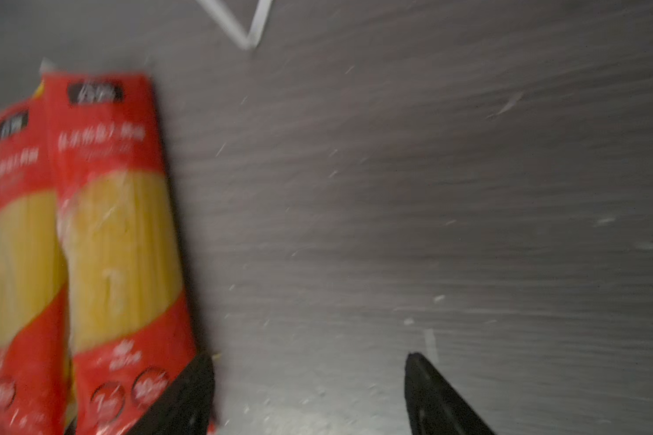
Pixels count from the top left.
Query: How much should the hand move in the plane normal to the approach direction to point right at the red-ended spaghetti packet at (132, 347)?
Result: Shift 114 millimetres left and 81 millimetres down.
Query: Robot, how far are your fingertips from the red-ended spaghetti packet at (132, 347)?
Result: Close to 157 millimetres.
